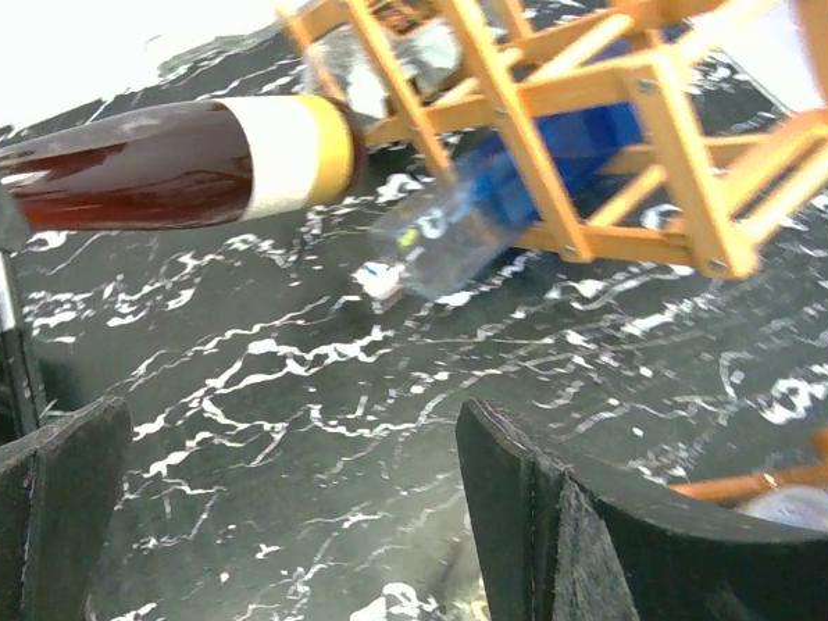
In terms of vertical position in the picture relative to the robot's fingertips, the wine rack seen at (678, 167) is further up.
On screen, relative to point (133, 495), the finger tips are higher.
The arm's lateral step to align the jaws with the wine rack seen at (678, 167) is 19 cm right.
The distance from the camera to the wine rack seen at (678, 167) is 30 cm.
